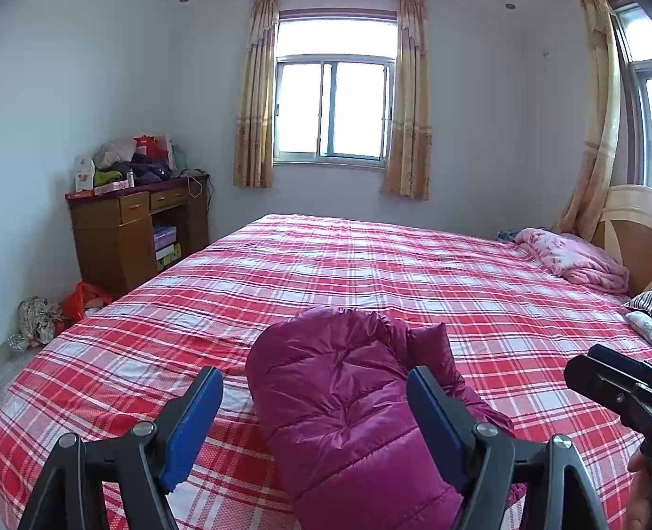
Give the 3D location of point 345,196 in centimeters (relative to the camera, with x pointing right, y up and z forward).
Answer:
(16.0, 55.9, 229.7)

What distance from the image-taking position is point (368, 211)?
90.64 inches

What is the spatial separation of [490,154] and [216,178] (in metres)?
2.33

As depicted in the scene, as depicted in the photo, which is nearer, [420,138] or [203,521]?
[203,521]

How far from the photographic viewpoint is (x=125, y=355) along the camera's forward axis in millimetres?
349

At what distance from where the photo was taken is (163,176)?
5.816 feet

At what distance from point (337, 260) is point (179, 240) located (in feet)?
5.92

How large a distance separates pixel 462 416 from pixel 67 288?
222.4 centimetres

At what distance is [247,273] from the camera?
713 millimetres

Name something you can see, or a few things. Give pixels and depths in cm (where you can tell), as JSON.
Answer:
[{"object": "pink blanket", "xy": [574, 259]}, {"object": "red plaid bed", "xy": [357, 269], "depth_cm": 80.1}, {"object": "magenta puffer jacket", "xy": [357, 415]}, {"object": "wooden headboard", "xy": [640, 231]}, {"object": "floor", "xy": [21, 365]}, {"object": "cluttered wooden desk", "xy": [135, 231], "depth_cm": 149.6}]

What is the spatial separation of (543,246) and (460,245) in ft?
1.41

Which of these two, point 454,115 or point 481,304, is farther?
point 454,115

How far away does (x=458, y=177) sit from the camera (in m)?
2.09

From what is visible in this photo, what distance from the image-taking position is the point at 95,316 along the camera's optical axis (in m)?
0.46

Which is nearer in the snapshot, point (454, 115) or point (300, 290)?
point (300, 290)

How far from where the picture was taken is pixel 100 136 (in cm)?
148.5

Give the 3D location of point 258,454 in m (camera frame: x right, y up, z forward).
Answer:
(-0.069, -0.194, 0.245)

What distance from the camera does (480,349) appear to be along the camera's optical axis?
17.97 inches
